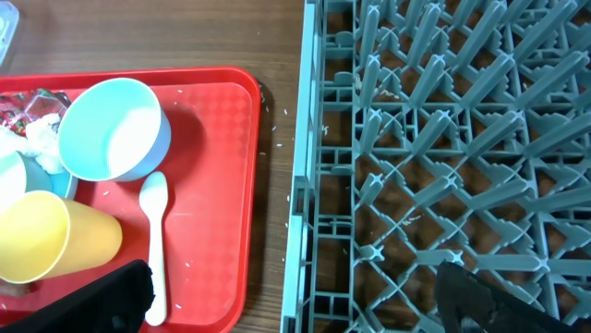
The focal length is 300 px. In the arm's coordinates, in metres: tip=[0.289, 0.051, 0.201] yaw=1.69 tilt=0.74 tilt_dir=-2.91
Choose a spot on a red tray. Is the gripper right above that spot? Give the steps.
Red tray: pixel (208, 96)
Where the gripper would land: (313, 266)
Offset right in the image ≈ -0.128 m
Offset up in the image ≈ 0.198 m
Image right, in the arm's axes = (cos(yaw), sin(yaw)) = (cos(1.69), sin(1.69)) = (-0.119, 0.993)
Image up, in the arm's axes = (-sin(yaw), cos(yaw)) = (-0.993, -0.119)
Move = offset right × image right + offset up × image up = -0.128 × (-0.119, 0.993) + 0.198 × (-0.993, -0.119) = (-0.181, -0.151) m
New position = tip + move = (0.289, 0.051) + (-0.181, -0.151) = (0.108, -0.100) m
Distance to move = √((-0.181)² + (-0.151)²) = 0.236 m
Lined up (within 0.02 m)? 0.236 ≥ 0.02, so no
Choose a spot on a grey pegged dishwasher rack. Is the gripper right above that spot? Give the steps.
Grey pegged dishwasher rack: pixel (483, 115)
Where the gripper would land: (313, 266)
Offset right in the image ≈ 0.175 m
Offset up in the image ≈ 0.149 m
Image right, in the arm's axes = (cos(yaw), sin(yaw)) = (cos(1.69), sin(1.69)) = (-0.119, 0.993)
Image up, in the arm's axes = (-sin(yaw), cos(yaw)) = (-0.993, -0.119)
Move = offset right × image right + offset up × image up = 0.175 × (-0.119, 0.993) + 0.149 × (-0.993, -0.119) = (-0.169, 0.156) m
New position = tip + move = (0.289, 0.051) + (-0.169, 0.156) = (0.120, 0.207) m
Distance to move = √((-0.169)² + 0.156²) = 0.230 m
Lined up (within 0.02 m)? 0.230 ≥ 0.02, so no
